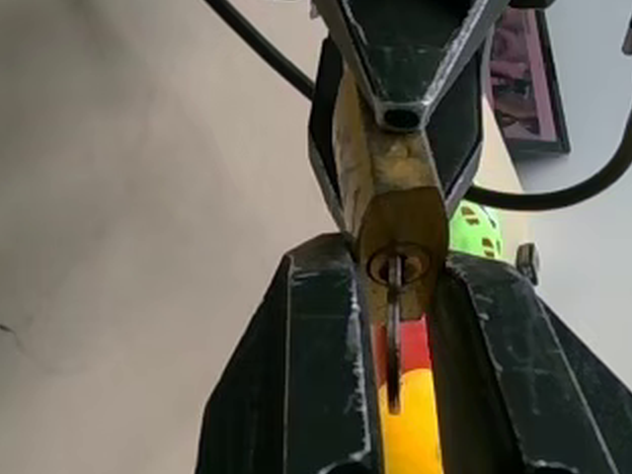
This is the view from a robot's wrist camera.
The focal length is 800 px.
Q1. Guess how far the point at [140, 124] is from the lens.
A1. roughly 253 mm

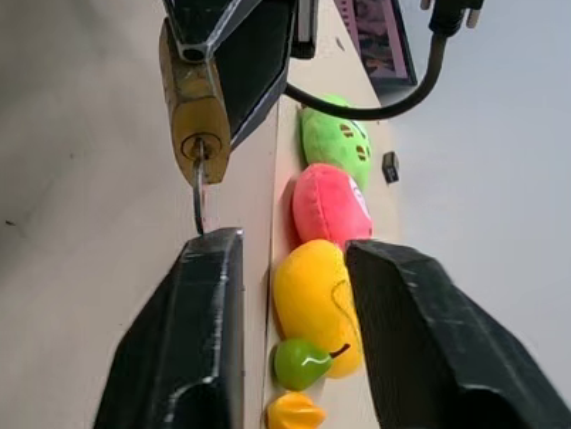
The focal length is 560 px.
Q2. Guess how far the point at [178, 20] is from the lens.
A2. roughly 93 mm

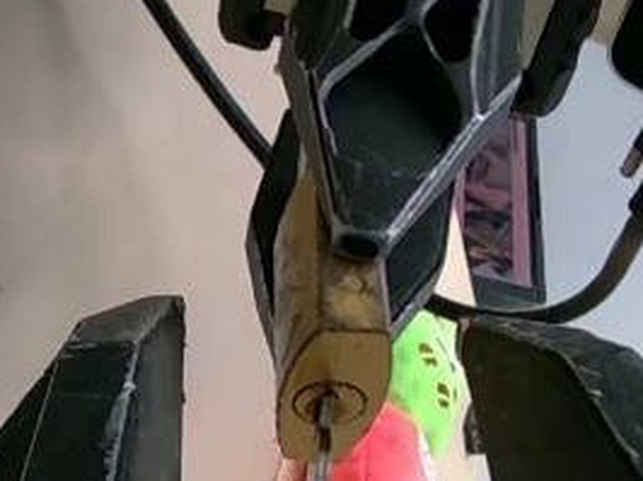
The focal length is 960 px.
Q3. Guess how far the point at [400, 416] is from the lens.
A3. roughly 412 mm

